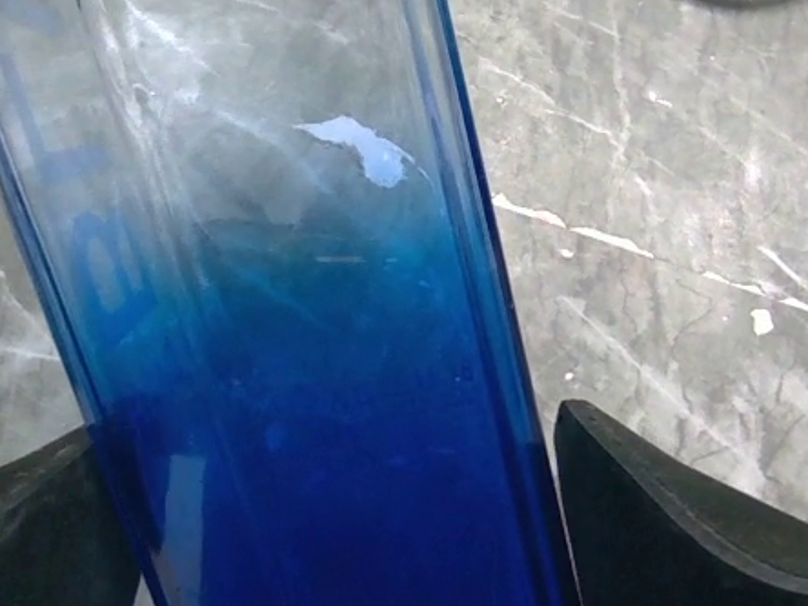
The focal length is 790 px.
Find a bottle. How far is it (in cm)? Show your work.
Position in the image: (199, 33)
Edge pixels: (66, 363), (503, 266)
Size in the image = sqrt((503 - 66)^2 + (363 - 266)^2) = 448 px
True size: about 5.7 cm
Distance = focal length * true size / size in the image = 790 * 5.7 / 448 = 10.1 cm
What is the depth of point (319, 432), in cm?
10.3
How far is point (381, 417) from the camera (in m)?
0.10
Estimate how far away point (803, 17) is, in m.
0.25
